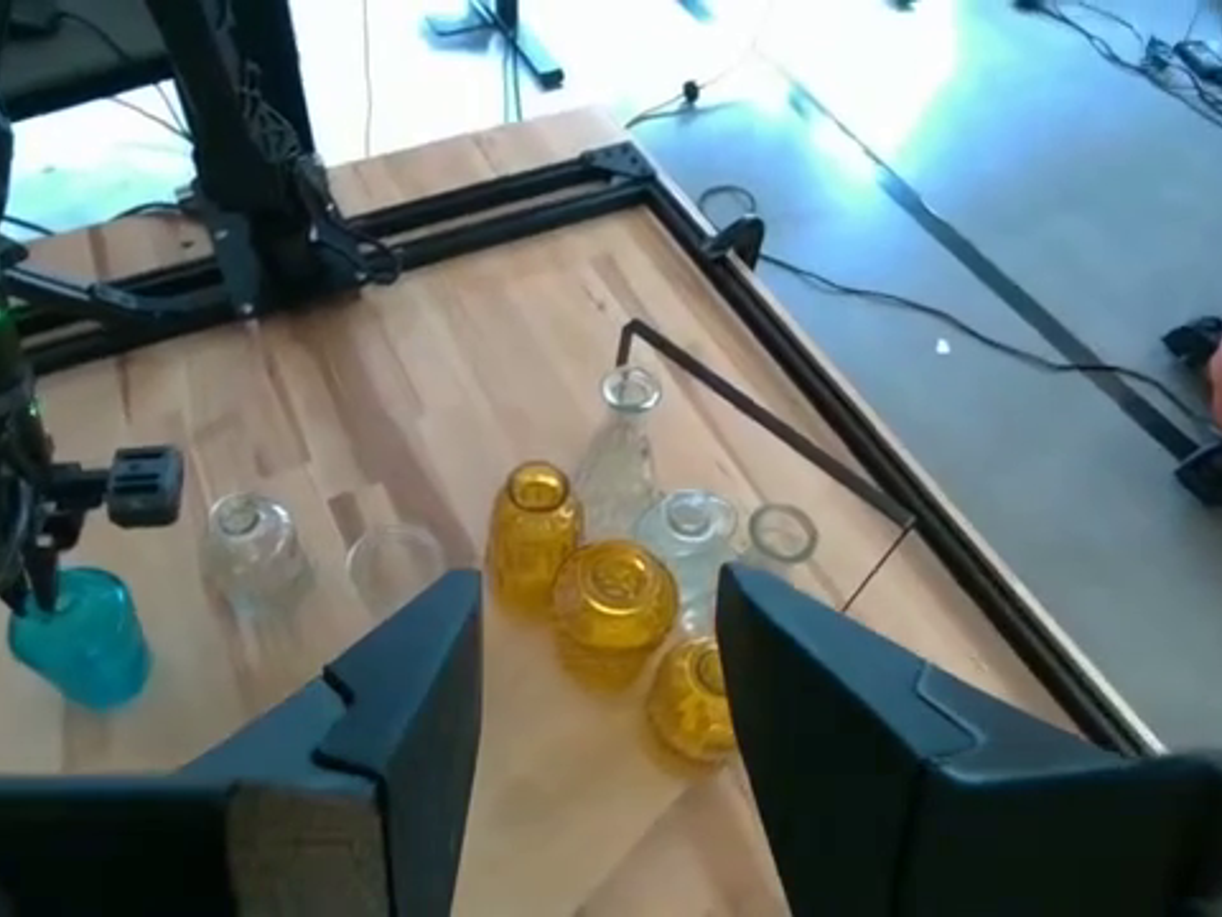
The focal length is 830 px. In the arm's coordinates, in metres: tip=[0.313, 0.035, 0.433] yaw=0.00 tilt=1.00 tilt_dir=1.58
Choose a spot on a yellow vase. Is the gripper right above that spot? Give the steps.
Yellow vase: at (535, 536)
Going straight down, the gripper lands: below the picture
Gap right in the picture: about -0.012 m
Gap up in the picture: about 0.200 m
Picture right, in the arm's axes = (cos(yaw), sin(yaw)) = (cos(0.00), sin(0.00)) = (1.000, 0.000)
Picture up, in the arm's axes = (-sin(yaw), cos(yaw)) = (0.000, 1.000)
Move = gap right * picture right + gap up * picture up = -0.012 * (1.000, 0.000) + 0.200 * (0.000, 1.000) = (-0.012, 0.200) m
Goal = tip + move = (0.313, 0.035) + (-0.012, 0.200) = (0.301, 0.235) m
Distance to move = sqrt((-0.012)^2 + 0.200^2) = 0.200 m
Lined up (within 0.02 m)? 0.200 >= 0.02, so no
